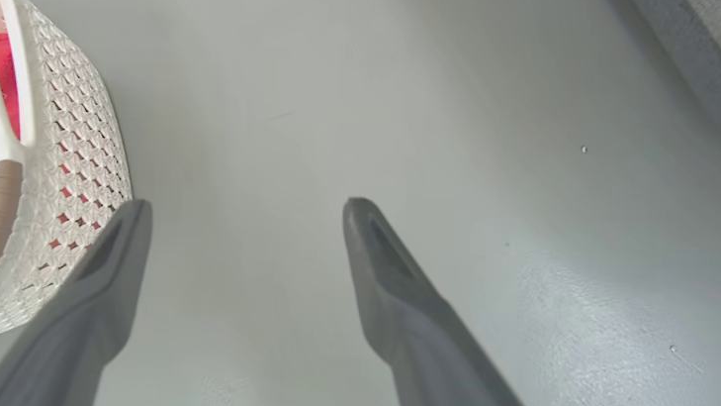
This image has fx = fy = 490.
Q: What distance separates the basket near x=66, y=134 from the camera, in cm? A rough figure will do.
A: about 24 cm
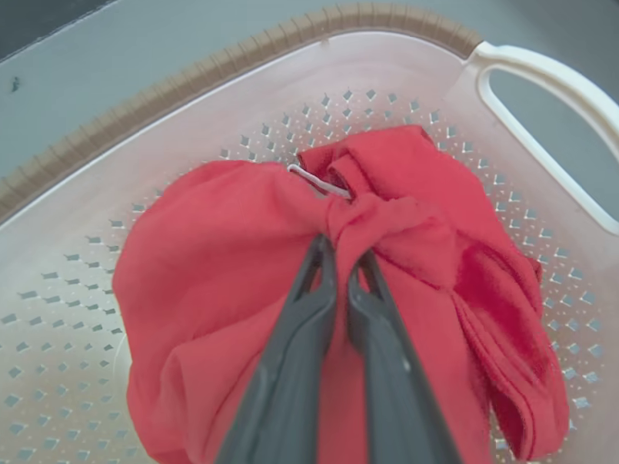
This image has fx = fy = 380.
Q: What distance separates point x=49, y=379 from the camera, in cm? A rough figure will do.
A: about 20 cm
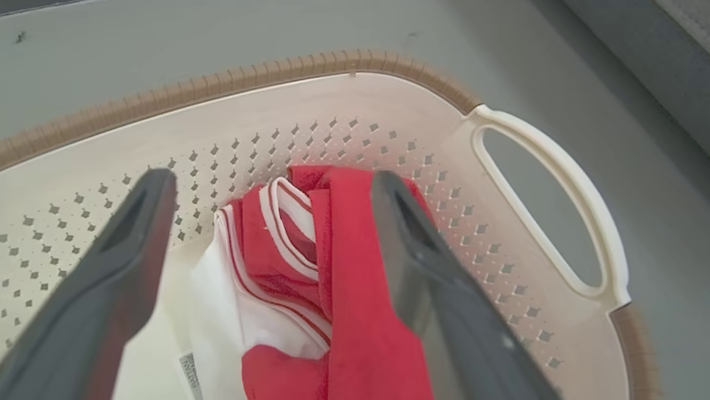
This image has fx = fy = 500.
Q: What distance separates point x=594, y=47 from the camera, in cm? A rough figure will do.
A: about 56 cm
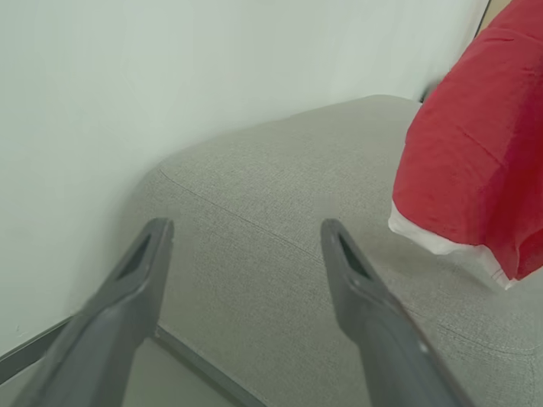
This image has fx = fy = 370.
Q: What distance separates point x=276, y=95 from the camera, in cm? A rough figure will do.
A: about 82 cm
